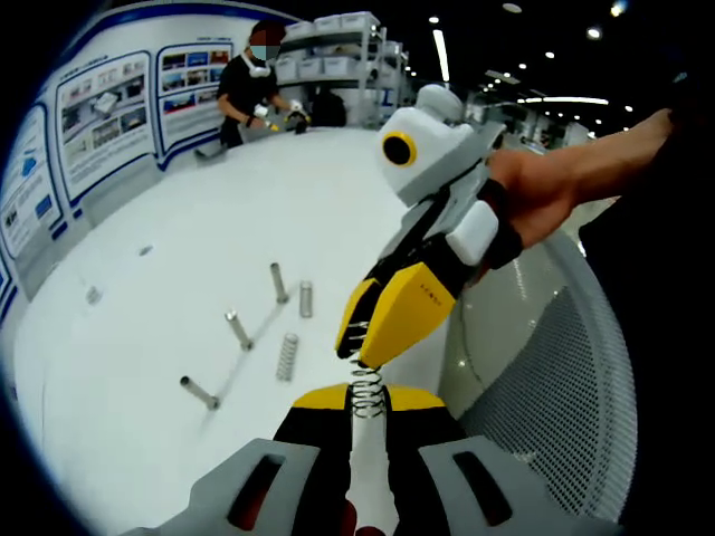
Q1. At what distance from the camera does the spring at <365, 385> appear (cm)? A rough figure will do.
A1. 11 centimetres

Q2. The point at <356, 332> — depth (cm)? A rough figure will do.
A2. 12 centimetres

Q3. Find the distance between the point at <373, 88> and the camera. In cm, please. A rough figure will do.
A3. 240 centimetres

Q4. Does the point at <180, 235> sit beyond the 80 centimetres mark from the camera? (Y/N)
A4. N

